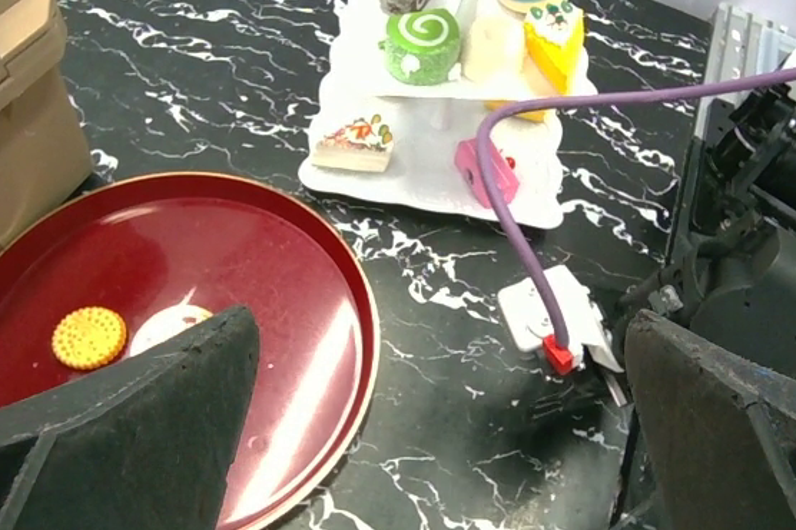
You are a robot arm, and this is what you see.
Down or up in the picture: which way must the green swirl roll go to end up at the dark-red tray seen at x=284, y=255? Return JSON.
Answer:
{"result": "down"}
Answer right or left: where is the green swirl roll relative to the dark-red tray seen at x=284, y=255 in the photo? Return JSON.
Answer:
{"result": "right"}
